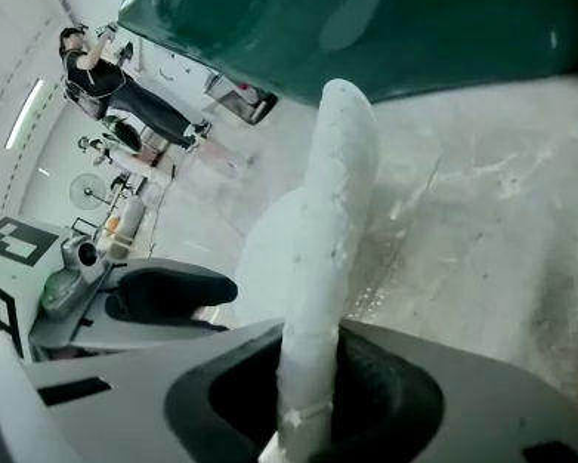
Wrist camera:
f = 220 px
Seen from the camera, of point (284, 175) and point (510, 154) the further one is point (284, 175).
The distance from the camera to point (351, 289) comes out to 358mm.
The distance from the camera to point (414, 163) comes out to 348mm.
The distance from the camera to point (490, 336) is 192mm.
Between point (327, 64) and point (507, 187), the object deeper in the scene is point (327, 64).
Straight-line distance, point (351, 289) to point (507, 187): 288mm.
From point (284, 175) to point (327, 64) it is 326mm.
